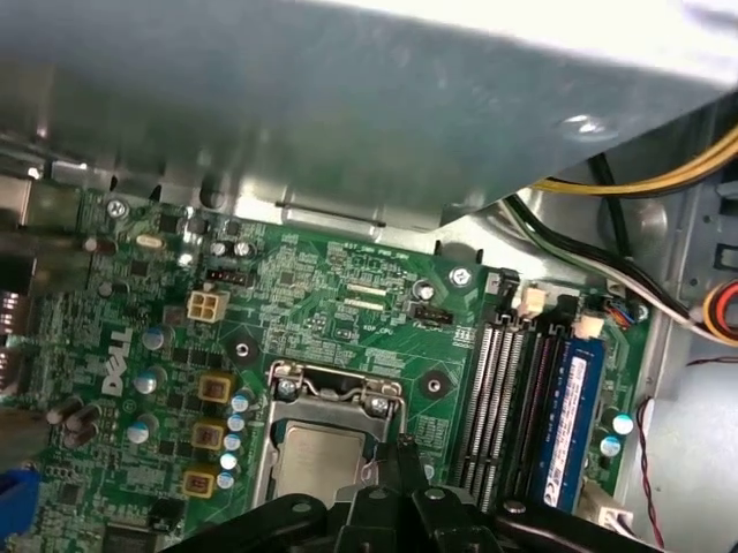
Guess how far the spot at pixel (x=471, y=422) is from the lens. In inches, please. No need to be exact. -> That's 7in.
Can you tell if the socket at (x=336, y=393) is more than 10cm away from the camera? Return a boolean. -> True
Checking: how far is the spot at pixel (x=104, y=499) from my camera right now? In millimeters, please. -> 176mm.
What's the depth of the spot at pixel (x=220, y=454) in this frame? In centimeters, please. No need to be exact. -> About 17cm from the camera.
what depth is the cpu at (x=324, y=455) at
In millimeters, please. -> 172mm, roughly.
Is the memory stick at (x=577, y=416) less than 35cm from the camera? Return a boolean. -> True
